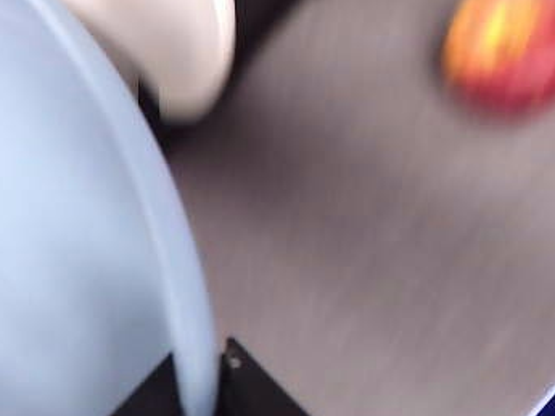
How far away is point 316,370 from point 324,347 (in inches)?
0.53

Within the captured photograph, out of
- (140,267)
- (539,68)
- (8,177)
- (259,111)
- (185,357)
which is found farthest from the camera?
(259,111)

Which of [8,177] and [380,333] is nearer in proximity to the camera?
[8,177]

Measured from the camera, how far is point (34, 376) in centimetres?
18.7

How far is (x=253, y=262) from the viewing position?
444mm

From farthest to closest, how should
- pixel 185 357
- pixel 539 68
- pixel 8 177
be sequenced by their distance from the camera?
1. pixel 539 68
2. pixel 8 177
3. pixel 185 357

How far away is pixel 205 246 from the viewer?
45.4 centimetres

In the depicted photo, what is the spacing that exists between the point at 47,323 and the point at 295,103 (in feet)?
1.02

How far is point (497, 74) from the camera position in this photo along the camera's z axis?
0.41 meters

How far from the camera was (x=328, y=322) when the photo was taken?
42.3 centimetres

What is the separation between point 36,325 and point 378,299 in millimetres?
266

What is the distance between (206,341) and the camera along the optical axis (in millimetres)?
114

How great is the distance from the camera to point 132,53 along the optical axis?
474 millimetres

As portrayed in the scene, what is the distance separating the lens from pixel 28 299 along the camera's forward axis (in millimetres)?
184

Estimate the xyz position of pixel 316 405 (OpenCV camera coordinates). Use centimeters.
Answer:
(2.1, 11.1, 41.3)

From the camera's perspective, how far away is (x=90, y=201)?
0.534ft

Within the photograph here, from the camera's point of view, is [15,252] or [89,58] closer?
[89,58]

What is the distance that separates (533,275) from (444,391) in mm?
77

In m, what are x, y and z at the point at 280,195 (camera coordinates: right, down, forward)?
(0.002, -0.008, 0.452)

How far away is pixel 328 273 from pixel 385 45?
0.493 feet

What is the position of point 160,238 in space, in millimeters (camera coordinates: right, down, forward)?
(-19, 5, 116)
